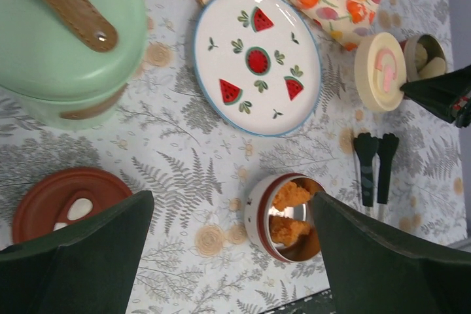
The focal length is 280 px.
Were the dark red lid exchanged with an item placed at the very middle of the picture, in which direction, left or right, would the item be carried?
A: left
B: right
A
If the image centre were the origin and the x-axis pointed left, would the dark red lid's x value be positive or negative?
A: positive
B: negative
A
